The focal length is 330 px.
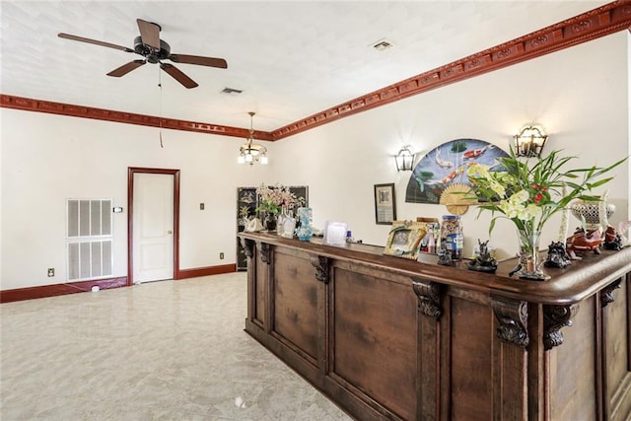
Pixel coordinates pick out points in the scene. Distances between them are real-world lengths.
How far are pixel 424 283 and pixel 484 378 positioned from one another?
49 centimetres

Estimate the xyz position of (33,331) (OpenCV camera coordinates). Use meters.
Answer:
(-3.23, 1.39, 3.78)

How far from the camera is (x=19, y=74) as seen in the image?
158 inches

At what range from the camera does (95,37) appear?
3105 millimetres

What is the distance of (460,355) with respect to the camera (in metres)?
1.64

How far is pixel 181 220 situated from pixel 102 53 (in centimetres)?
343

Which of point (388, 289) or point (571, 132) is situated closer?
point (388, 289)

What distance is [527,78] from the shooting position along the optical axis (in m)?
3.20

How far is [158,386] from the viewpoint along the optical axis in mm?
2666

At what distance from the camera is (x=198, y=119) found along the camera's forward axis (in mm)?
6203

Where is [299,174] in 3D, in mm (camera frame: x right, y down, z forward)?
(-322, -723, 6559)

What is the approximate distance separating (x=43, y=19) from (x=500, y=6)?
379cm

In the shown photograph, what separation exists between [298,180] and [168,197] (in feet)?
8.12

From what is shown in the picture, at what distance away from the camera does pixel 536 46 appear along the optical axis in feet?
10.1

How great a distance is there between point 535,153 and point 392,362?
95.7 inches

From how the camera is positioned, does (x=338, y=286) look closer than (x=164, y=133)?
Yes

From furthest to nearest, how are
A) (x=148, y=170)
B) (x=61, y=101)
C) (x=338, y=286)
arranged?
(x=148, y=170)
(x=61, y=101)
(x=338, y=286)

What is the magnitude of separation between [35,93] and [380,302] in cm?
554

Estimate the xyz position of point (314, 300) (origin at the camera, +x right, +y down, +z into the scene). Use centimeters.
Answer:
(-1, 73, 271)

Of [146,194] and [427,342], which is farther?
[146,194]

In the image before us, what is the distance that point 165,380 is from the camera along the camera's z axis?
2.77m

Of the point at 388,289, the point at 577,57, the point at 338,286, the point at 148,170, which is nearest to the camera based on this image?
the point at 388,289

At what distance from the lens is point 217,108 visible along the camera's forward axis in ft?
18.0
